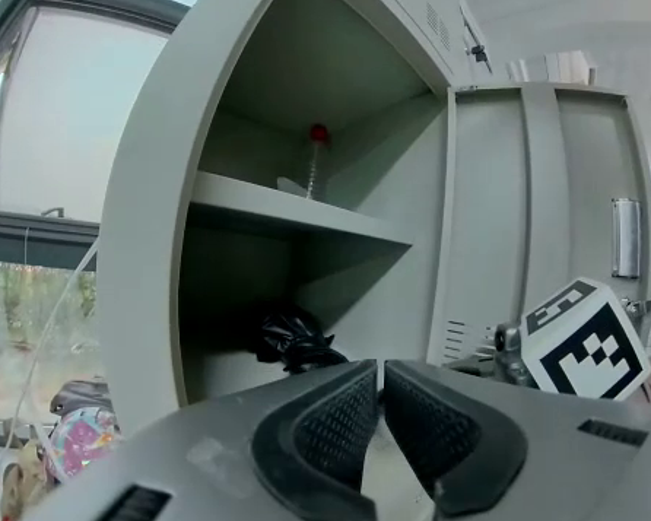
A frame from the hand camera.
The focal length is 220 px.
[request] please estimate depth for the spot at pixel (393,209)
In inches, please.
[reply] 12.5 inches.
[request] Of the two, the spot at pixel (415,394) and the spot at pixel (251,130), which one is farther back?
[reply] The spot at pixel (251,130).
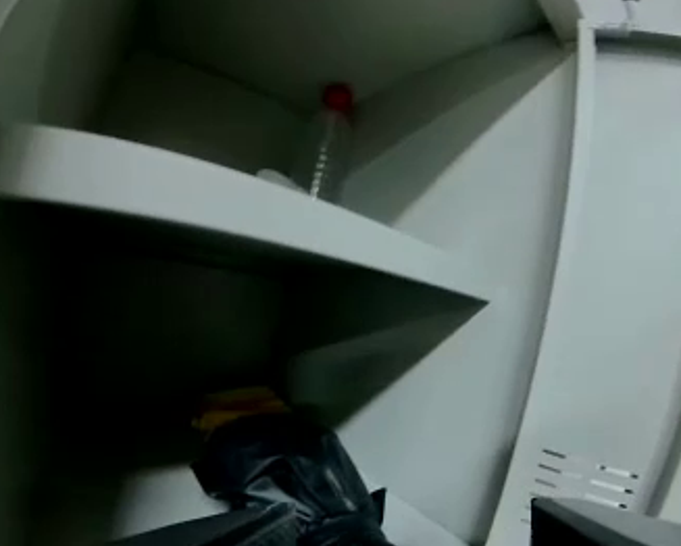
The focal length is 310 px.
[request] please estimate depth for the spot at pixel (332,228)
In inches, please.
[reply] 5.3 inches.
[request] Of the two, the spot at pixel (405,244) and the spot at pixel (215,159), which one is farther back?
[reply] The spot at pixel (215,159).
